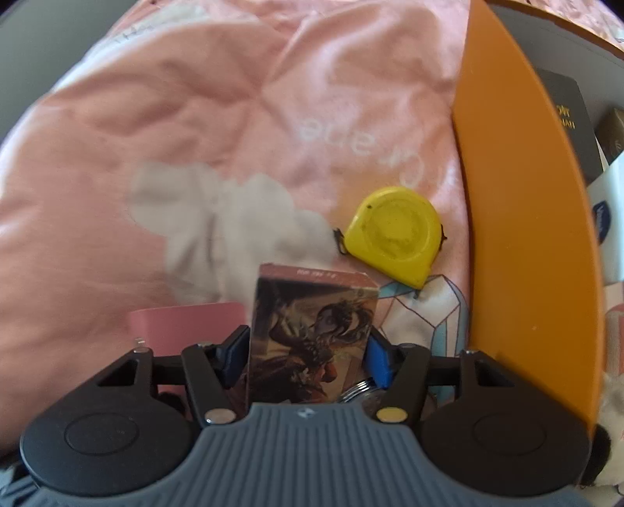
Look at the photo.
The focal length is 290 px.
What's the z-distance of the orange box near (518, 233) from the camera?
8.6 centimetres
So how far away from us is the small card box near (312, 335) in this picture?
10.4 centimetres
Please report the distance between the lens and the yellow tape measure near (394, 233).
15.0 centimetres
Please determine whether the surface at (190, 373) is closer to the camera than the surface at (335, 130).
yep
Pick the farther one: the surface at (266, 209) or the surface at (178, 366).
the surface at (266, 209)
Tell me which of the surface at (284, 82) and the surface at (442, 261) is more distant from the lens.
the surface at (284, 82)
